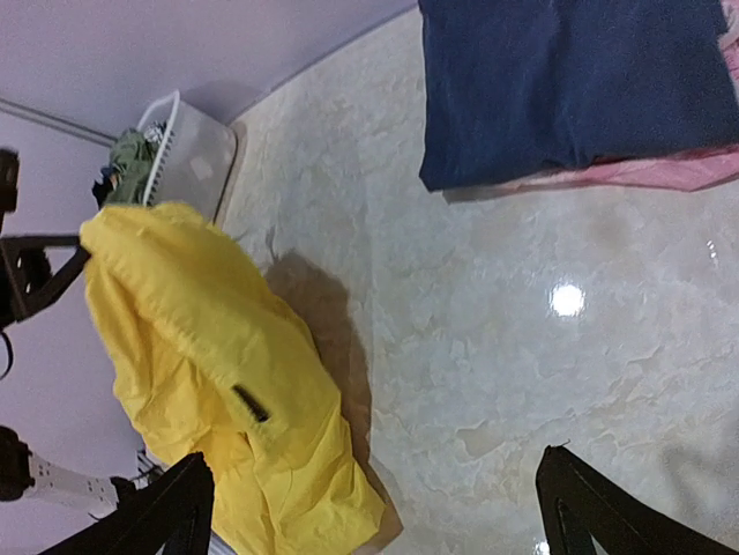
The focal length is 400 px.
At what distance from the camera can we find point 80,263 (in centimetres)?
25.0

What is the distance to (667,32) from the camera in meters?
0.181

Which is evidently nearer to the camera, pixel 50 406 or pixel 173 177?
pixel 173 177

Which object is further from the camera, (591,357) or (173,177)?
(173,177)

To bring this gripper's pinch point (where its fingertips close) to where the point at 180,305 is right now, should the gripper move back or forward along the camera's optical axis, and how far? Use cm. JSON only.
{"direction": "forward", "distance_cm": 16.4}

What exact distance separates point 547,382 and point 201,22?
0.649 meters

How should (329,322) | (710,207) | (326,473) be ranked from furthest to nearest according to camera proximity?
(329,322) → (326,473) → (710,207)

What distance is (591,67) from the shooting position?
0.234 metres

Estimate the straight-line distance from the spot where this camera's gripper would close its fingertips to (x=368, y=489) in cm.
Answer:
26.4

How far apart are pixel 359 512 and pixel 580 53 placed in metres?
0.417

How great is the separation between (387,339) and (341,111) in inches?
12.06

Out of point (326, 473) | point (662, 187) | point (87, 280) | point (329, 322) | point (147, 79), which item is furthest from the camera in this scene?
point (147, 79)

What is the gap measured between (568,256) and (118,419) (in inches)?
36.55

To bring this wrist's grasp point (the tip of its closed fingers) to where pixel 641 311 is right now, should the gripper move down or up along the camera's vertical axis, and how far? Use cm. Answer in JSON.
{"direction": "up", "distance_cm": 2.7}

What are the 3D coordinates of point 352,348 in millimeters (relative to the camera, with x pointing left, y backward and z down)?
(19, -401, 74)

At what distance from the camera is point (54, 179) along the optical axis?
0.675m

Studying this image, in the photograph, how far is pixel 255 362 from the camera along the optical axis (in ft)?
0.909

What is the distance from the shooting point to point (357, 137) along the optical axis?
459 millimetres

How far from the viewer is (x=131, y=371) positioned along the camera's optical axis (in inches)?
10.54

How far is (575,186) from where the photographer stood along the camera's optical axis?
28.2 centimetres

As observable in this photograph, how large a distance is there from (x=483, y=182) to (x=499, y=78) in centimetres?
9.2

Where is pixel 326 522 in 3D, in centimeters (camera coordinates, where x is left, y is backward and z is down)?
(3.9, -29.4, 21.2)

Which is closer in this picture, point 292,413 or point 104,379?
point 292,413

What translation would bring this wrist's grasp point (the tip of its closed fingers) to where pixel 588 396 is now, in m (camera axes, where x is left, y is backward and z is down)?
(-0.157, -0.155, 0.034)

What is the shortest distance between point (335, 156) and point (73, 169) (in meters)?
0.697

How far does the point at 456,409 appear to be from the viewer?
1.033ft

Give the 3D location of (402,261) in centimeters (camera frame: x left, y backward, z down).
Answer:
(-3.0, -38.1, -1.4)
